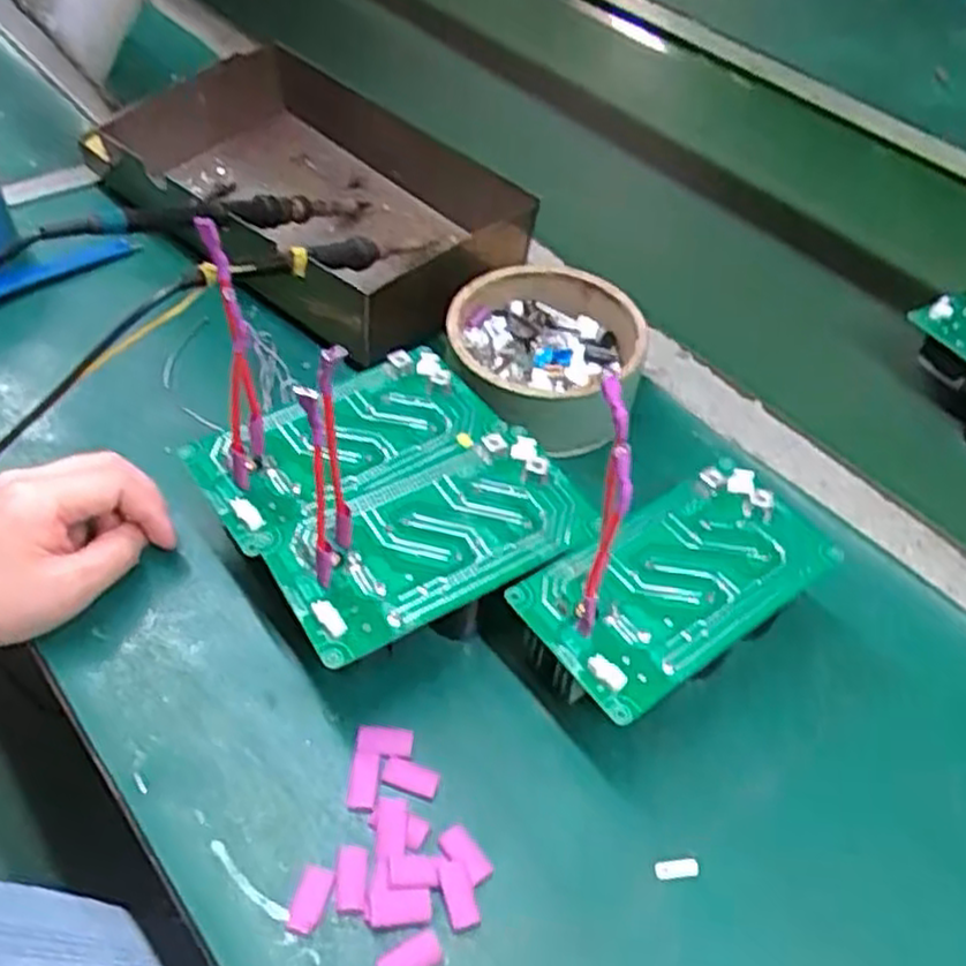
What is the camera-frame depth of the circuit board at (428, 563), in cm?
41.1
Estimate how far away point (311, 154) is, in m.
0.598
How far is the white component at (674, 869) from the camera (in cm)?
36.9
